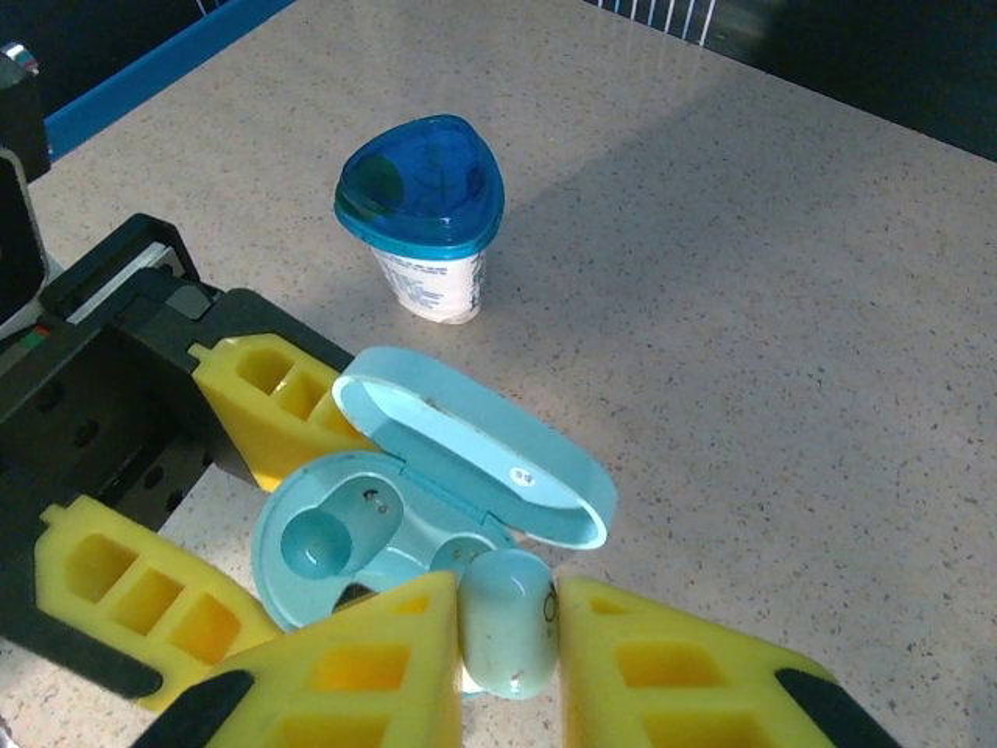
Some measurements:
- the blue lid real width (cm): 9.3
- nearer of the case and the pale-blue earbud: pale-blue earbud
